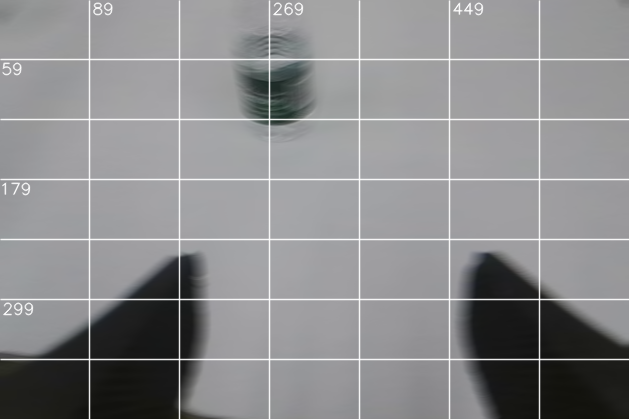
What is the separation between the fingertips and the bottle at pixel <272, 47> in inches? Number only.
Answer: 12.3
